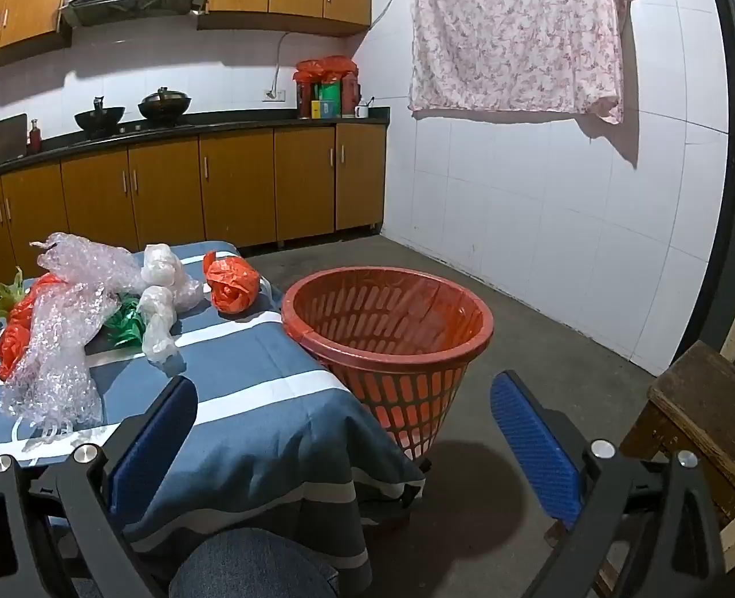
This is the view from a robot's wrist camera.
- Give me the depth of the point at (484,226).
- 164 cm
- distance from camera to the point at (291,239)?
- 216 cm
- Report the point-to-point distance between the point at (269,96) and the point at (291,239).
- 102 cm
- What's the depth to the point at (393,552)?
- 57 cm
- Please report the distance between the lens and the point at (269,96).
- 205 cm
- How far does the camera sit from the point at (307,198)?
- 197 cm
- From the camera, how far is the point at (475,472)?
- 76 cm
